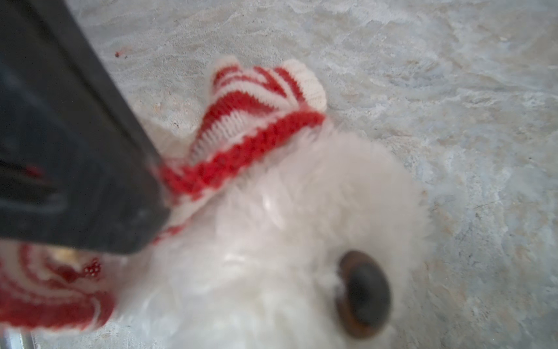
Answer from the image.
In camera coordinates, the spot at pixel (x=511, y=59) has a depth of 25.9 centimeters.
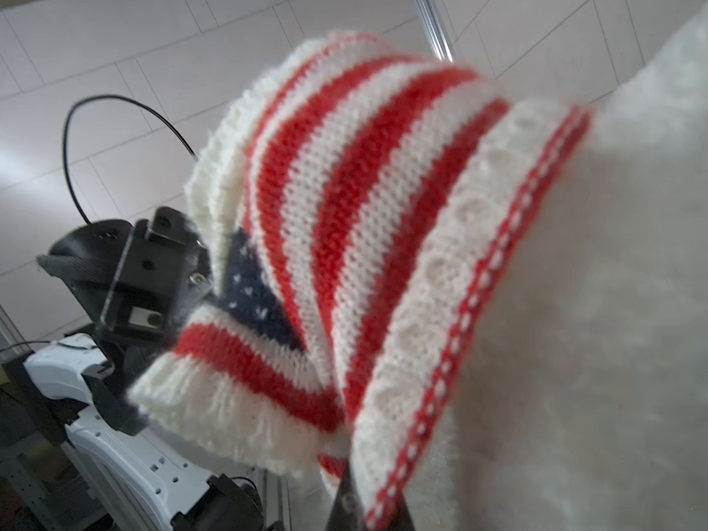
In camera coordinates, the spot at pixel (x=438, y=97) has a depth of 6.7 centimeters.
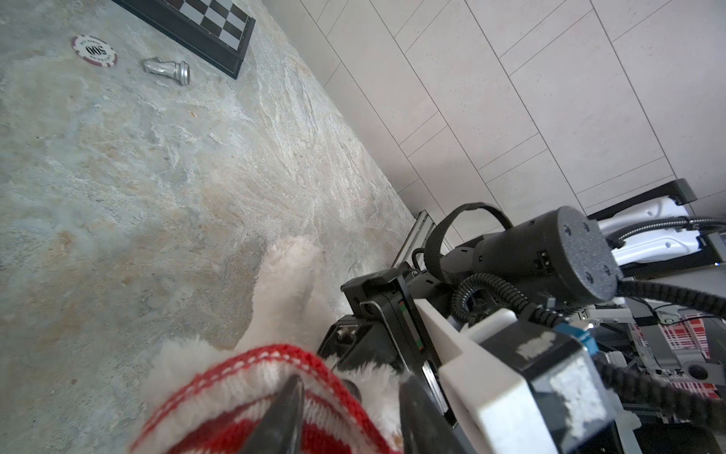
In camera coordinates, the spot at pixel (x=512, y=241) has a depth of 16.9 centimeters.
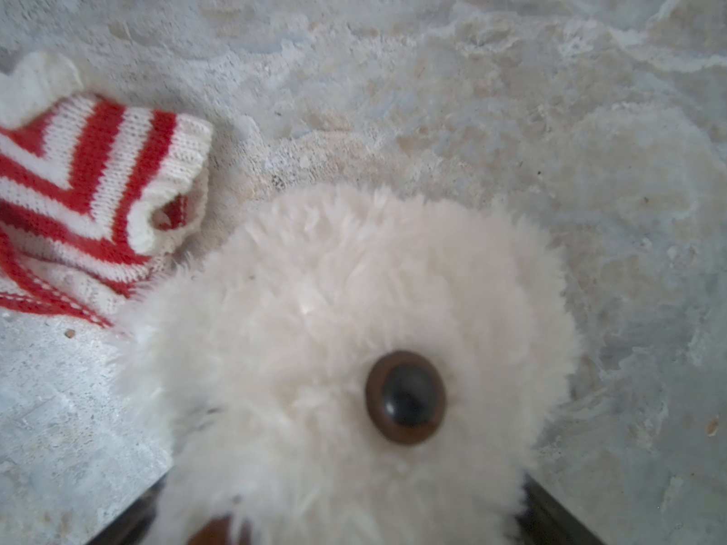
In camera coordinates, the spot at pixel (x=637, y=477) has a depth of 17.1 centimeters.
